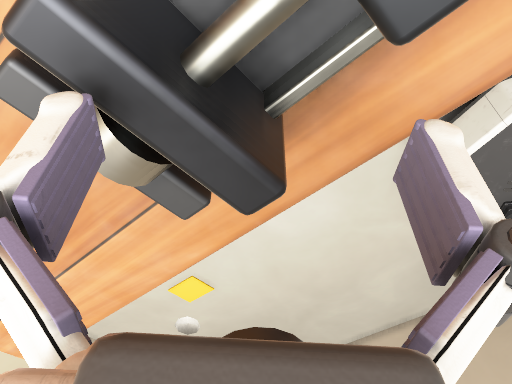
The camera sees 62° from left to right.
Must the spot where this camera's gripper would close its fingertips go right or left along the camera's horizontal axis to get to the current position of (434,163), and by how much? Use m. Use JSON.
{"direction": "right", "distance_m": 0.049}

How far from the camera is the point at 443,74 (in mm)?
213

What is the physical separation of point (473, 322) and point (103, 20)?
12.6cm

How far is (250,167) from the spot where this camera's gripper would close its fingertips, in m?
0.025

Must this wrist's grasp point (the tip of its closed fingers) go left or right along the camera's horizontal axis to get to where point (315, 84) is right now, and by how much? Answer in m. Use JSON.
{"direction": "right", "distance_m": 0.026}

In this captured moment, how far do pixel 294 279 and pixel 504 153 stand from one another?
37.82 inches

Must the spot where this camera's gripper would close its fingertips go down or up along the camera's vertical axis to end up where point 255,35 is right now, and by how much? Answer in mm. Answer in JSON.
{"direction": "up", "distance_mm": 35}

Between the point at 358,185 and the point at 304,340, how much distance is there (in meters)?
1.016

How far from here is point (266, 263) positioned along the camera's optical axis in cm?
161.2

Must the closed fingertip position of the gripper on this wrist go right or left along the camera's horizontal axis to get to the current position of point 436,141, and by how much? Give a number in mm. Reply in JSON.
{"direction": "right", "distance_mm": 52}

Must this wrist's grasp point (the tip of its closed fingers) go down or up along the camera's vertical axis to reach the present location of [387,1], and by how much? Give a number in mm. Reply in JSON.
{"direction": "up", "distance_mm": 34}

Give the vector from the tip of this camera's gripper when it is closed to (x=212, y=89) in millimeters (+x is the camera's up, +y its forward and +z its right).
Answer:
(21, 25, -16)

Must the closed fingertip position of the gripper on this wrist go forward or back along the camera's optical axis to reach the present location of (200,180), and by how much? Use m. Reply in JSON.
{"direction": "forward", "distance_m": 0.028}

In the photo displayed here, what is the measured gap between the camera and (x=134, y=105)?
0.460 ft

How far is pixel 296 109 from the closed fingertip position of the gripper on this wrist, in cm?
9.9

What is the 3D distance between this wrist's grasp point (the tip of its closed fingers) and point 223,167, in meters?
0.027

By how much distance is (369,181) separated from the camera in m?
1.315

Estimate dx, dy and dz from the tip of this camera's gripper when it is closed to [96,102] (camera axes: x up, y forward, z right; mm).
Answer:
(12, 5, -52)

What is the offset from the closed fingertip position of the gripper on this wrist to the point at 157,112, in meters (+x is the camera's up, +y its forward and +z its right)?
(0.009, 0.007, -0.032)

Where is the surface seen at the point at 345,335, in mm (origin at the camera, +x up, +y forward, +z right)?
(-672, 1991, 419)
